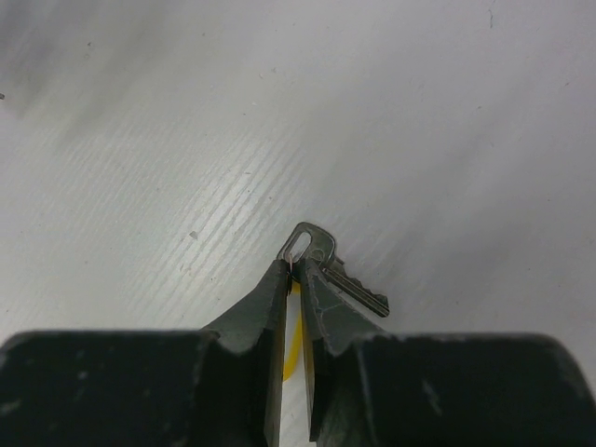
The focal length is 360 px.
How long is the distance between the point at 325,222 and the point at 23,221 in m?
0.147

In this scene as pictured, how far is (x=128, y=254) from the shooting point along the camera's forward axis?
168mm

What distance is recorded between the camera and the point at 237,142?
0.529 ft

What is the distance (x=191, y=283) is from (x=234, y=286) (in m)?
0.020

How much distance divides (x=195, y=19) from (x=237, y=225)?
3.82 inches

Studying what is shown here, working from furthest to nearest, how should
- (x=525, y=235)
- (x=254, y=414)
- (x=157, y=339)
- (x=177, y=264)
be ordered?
(x=177, y=264) → (x=525, y=235) → (x=254, y=414) → (x=157, y=339)

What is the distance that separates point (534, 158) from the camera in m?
0.144

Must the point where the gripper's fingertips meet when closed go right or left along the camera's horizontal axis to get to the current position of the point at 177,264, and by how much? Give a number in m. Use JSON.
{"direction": "left", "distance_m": 0.053}

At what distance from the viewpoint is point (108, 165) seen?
0.558ft

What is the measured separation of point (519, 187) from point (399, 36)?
79mm

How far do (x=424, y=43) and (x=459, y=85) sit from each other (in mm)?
23

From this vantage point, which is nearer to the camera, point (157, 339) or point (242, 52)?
point (157, 339)

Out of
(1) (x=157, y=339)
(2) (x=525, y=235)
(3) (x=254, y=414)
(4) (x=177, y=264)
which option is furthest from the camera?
(4) (x=177, y=264)

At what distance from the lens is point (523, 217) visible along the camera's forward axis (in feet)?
0.472

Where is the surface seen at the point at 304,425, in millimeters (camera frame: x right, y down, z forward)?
(3, 86, 155)

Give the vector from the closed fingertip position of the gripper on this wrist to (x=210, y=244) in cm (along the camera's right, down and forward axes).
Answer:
(-3.7, -0.8, 1.3)

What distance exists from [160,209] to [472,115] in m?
0.140

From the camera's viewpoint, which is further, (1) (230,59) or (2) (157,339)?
(1) (230,59)

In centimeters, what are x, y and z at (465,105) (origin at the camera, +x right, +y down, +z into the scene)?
(6.9, -4.9, 14.8)

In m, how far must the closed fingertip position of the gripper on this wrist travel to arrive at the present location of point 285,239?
0.013

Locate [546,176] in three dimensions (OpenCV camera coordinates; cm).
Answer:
(9.9, -1.9, 14.3)

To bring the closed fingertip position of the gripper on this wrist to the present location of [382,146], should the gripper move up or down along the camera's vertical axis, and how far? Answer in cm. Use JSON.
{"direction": "up", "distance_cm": 5.0}

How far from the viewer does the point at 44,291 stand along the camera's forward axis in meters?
0.174

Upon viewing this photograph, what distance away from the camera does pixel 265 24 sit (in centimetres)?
16.0

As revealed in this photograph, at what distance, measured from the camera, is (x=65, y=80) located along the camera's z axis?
0.174m

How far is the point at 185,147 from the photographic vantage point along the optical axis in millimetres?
165

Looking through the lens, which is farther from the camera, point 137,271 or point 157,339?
point 137,271
